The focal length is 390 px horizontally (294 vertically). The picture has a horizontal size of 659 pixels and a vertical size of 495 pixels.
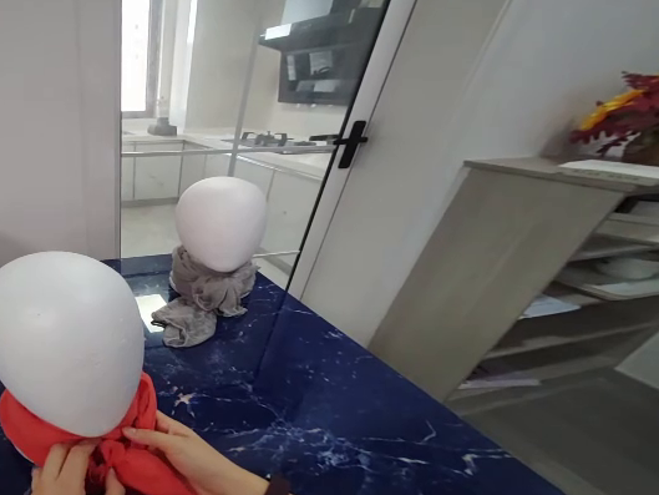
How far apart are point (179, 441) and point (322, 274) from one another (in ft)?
4.248

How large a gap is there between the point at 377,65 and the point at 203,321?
1.047 meters

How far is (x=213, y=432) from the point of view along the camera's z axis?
0.450m

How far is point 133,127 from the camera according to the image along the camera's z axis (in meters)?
2.758

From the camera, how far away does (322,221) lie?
153.6cm

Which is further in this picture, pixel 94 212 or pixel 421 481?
pixel 94 212

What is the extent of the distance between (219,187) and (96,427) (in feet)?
1.730

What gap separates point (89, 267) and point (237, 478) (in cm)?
28.2

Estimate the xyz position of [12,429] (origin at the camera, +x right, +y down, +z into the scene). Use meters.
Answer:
(-0.283, 0.247, 0.291)

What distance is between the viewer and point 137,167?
2.929 metres

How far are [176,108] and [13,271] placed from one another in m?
3.157

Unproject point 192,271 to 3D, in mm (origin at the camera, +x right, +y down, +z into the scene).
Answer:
(-217, 55, 687)

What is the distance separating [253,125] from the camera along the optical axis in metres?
2.823

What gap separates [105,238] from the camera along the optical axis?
778 mm

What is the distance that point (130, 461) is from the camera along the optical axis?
1.037 ft

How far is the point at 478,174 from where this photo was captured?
1.365 metres

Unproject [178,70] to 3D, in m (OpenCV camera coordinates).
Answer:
(-1.041, -1.845, 2.957)

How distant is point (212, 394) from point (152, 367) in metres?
0.095

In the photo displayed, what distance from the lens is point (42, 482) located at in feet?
0.812
